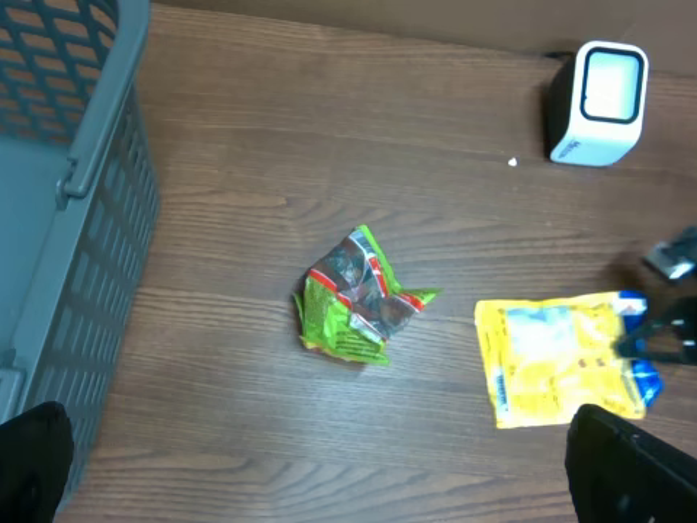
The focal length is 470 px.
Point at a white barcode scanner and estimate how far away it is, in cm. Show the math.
Pixel: (596, 100)
Edge pixels: (589, 164), (602, 41)
Size in pixels = √((602 − 589)² + (164 − 41)²) = 124 px
True size ≈ 14.1 cm
Depth = focal length × true size ÷ size in pixels = 470 × 14.1 ÷ 124 = 53.4 cm
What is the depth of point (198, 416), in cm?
48.0
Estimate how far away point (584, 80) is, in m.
0.544
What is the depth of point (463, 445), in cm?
49.3
